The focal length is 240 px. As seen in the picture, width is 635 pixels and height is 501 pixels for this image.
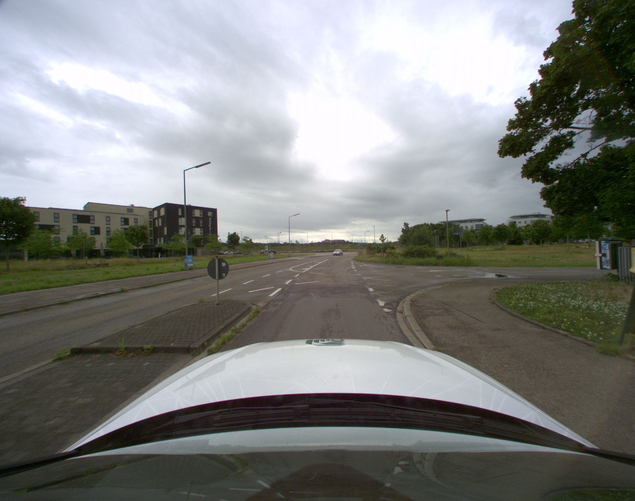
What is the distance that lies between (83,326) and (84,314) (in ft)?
4.97

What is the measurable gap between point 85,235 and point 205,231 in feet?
96.7

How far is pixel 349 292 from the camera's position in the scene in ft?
28.7

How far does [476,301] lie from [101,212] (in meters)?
90.3

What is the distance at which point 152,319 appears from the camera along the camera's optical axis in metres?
5.42

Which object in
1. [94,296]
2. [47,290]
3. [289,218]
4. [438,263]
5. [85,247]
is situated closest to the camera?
[94,296]

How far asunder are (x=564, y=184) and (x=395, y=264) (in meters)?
15.4

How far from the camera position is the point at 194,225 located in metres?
76.6

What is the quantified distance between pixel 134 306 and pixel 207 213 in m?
80.9

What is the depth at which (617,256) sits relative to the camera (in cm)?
780

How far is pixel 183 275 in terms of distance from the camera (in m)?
15.7

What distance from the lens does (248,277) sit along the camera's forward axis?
14666mm

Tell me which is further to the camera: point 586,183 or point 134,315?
point 586,183

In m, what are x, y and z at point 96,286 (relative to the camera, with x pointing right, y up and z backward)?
(-10.82, -1.77, -11.41)

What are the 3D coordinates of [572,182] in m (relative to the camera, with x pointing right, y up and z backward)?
(9.07, 2.37, -8.60)

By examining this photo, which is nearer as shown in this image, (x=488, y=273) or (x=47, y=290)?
(x=47, y=290)

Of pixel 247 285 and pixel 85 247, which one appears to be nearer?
pixel 247 285

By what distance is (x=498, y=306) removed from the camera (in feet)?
18.0

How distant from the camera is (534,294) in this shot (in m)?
6.41

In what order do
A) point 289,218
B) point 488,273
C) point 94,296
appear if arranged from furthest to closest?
point 289,218, point 488,273, point 94,296

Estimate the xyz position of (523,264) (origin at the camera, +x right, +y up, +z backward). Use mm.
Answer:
(16367, -1271, -19321)

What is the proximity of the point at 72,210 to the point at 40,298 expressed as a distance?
79968 millimetres

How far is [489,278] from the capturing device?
35.8 feet
